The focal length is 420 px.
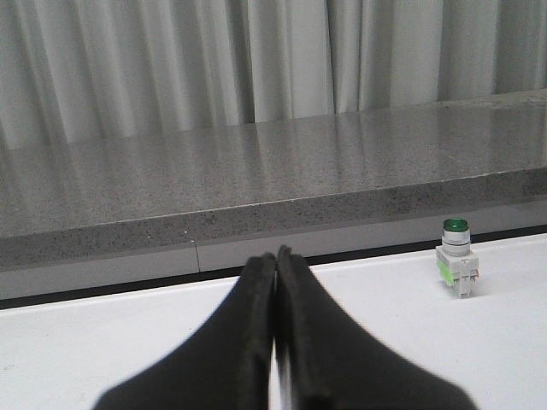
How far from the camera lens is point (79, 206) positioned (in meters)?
0.588

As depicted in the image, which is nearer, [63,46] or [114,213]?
[114,213]

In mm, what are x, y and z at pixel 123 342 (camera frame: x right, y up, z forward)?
(-159, -165, 445)

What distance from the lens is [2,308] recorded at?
0.532m

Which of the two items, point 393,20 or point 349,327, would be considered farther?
point 393,20

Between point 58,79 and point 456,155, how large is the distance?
0.939 metres

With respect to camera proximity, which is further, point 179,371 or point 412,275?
point 412,275

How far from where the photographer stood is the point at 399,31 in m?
1.109

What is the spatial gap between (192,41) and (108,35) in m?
0.199

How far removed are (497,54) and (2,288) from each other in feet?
4.048

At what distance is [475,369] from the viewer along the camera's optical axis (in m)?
0.355

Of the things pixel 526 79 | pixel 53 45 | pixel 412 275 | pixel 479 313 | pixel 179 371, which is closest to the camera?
pixel 179 371

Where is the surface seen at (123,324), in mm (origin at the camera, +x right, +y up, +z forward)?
(-170, -156, 476)

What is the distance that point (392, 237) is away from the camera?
55.9cm

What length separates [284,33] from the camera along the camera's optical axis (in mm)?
1062

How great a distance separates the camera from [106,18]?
3.331 ft

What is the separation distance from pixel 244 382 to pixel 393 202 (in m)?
0.491

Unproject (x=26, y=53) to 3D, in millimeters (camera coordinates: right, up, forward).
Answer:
(-618, 331, 1053)

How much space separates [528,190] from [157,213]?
47.3 cm

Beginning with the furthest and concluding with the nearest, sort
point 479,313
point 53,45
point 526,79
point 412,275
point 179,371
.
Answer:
point 526,79 → point 53,45 → point 412,275 → point 479,313 → point 179,371

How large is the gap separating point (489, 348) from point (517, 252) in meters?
0.191

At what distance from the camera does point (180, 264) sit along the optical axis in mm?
546

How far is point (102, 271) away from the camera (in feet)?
1.759
